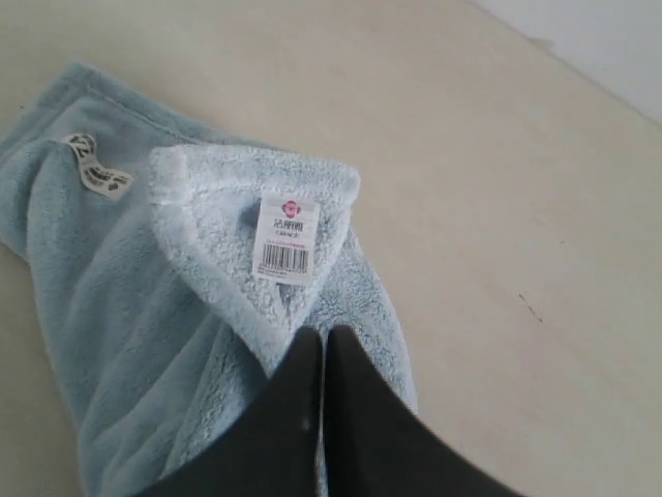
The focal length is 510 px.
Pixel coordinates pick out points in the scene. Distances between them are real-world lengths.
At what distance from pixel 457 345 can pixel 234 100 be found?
23.3 cm

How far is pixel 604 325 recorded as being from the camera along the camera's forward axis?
345 millimetres

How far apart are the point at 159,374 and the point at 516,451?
20.5 cm

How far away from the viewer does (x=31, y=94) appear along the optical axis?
350 mm

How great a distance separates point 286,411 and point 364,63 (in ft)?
1.251

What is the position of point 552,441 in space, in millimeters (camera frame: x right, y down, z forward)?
(132, 126, 303)

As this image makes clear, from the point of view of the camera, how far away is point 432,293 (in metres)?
0.332

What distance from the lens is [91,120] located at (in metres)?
0.340

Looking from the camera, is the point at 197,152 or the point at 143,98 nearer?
the point at 197,152

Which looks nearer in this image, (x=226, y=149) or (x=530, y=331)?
(x=226, y=149)

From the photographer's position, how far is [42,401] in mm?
255

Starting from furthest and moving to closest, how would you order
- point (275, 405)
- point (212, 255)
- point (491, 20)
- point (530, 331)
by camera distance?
point (491, 20) > point (530, 331) > point (212, 255) > point (275, 405)

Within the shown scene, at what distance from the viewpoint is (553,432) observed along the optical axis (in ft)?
1.003

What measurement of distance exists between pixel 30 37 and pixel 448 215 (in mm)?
329

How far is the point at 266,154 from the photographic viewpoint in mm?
249

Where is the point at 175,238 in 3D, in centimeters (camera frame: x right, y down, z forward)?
(-6.5, 0.5, 21.7)

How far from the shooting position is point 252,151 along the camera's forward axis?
24.6 centimetres
